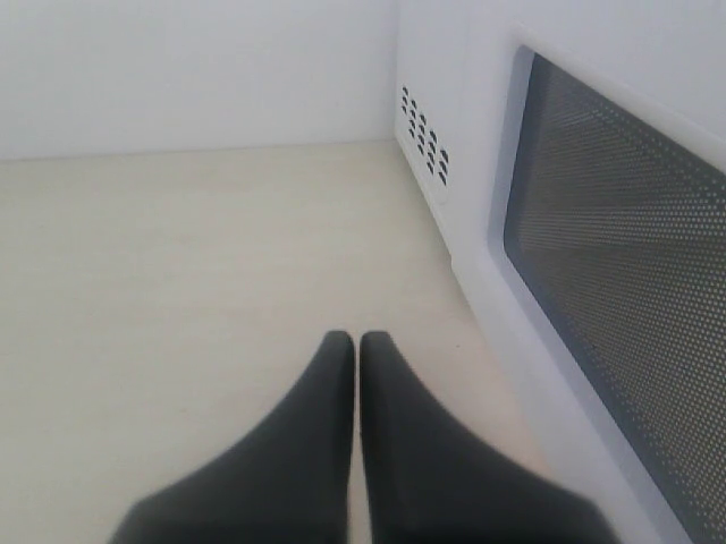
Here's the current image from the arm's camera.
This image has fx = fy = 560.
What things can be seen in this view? A pale flat surface, a white wall, a white panel with dark mesh and small holes, and two dark gripper fingers.
Which is nearest the camera out of the spot @ (x=618, y=273) and the spot at (x=60, y=130)? Pretty sure it's the spot @ (x=618, y=273).
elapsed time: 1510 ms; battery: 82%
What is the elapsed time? 1510 ms
Please report the distance between the lens and the spot at (x=584, y=95). (in cm) 24.4 cm from the camera.
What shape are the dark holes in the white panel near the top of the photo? Small ovals
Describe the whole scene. A pale, bare surface stretches away to a plain white wall at the back. A white panel with a dark mesh section and some small holes runs along the right side. Two dark gripper fingers reach in from the bottom of the view.
How far do you reckon the spot @ (x=618, y=273) is from the spot at (x=351, y=192)? (in cm) roughly 36.8 cm
